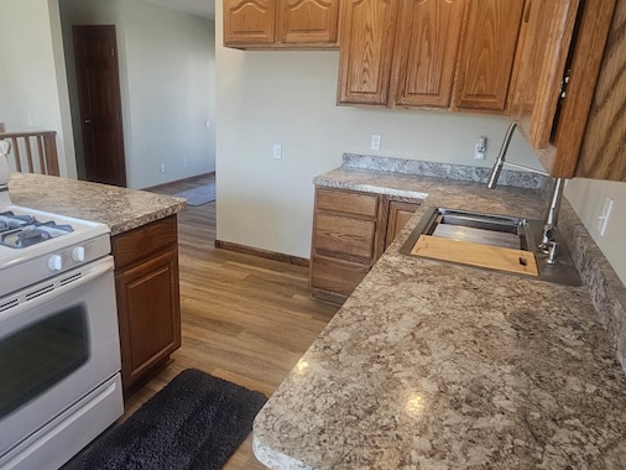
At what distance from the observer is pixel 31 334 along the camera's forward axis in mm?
1370

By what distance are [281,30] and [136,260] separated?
203 centimetres

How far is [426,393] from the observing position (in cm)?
82

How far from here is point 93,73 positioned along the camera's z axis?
5.64 metres

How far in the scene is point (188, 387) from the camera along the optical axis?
7.14 feet

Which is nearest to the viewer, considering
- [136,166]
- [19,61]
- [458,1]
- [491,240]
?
[491,240]

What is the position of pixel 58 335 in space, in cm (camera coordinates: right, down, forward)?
(-93, 37, 149)

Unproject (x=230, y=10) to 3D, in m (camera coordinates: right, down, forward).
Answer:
(-0.62, -1.68, 3.11)

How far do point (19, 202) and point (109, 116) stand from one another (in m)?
4.39

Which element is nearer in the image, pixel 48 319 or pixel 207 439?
pixel 48 319

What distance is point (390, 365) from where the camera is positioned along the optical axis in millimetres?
896

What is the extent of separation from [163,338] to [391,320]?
150 centimetres

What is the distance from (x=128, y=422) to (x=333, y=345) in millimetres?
1450

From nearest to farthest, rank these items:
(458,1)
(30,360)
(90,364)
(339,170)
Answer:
(30,360)
(90,364)
(458,1)
(339,170)

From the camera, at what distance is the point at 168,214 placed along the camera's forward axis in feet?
6.55

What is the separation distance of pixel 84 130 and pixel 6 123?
4.13 ft

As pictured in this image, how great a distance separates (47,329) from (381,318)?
117cm

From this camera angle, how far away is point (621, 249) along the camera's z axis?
118 cm

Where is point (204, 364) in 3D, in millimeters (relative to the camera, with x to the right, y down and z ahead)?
(-623, 740, 2396)

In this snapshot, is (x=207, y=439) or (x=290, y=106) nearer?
(x=207, y=439)

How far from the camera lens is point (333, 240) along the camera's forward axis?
300cm

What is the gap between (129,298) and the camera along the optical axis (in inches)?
73.2

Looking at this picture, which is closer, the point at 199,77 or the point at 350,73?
the point at 350,73
